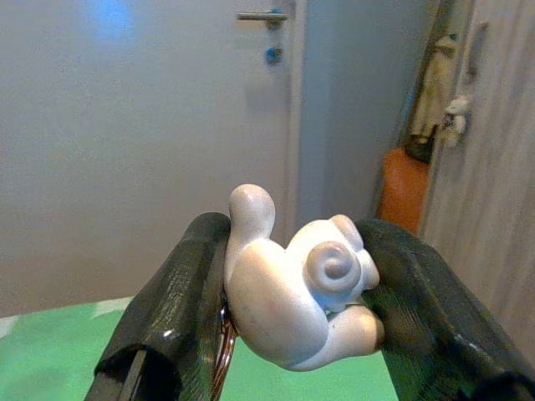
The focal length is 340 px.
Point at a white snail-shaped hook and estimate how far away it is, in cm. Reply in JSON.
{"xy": [293, 288], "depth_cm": 7.2}
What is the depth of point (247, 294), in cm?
7.6
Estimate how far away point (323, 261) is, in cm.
7.5
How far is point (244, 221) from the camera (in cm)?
8.5
